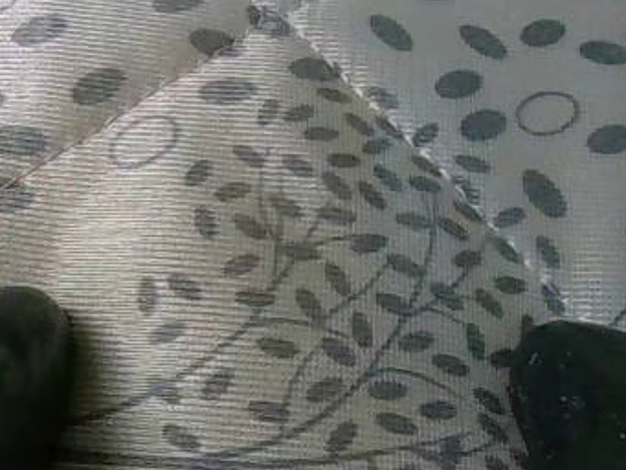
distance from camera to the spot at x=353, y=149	11.3 centimeters
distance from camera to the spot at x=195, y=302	9.8 centimeters
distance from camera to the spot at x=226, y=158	10.8 centimeters
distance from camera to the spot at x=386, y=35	12.2 centimeters
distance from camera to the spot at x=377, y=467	9.4 centimeters
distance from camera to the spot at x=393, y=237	10.8 centimeters
